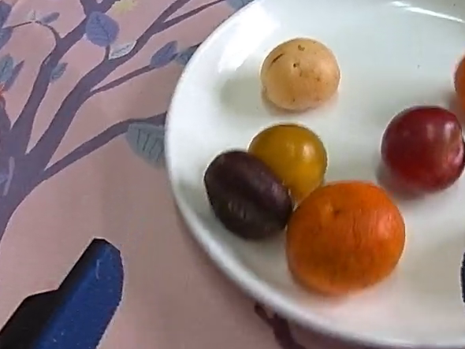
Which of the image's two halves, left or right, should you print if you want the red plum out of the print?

left

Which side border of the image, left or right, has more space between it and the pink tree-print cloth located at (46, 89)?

right

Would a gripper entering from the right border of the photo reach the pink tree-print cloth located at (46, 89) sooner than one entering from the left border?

no

